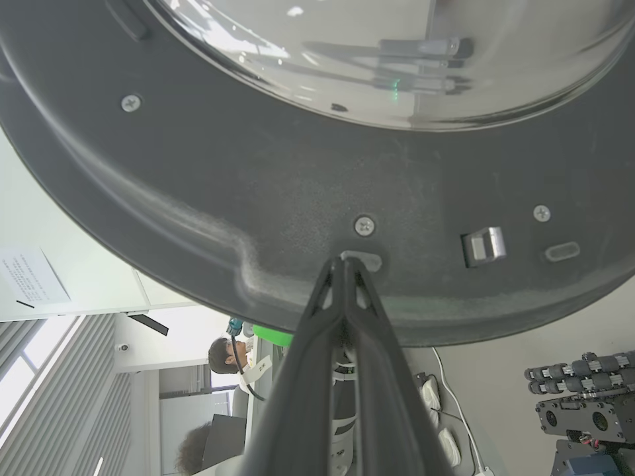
Checking: how far is the spot at pixel <380, 233> from my camera right now? Reply in plain English.
About 151 millimetres.
Please compute the straight-line distance between the spot at pixel <476, 190> and the spot at pixel <367, 202>. Reply in plain English.
About 57 millimetres, straight-line.
Depth of the spot at pixel <340, 203> from the viewer? Reply in plain English.
That's 156 millimetres.
I'd like the distance from the camera to the spot at pixel <476, 190>. Reply in plain English.
It's roughly 161 millimetres from the lens.
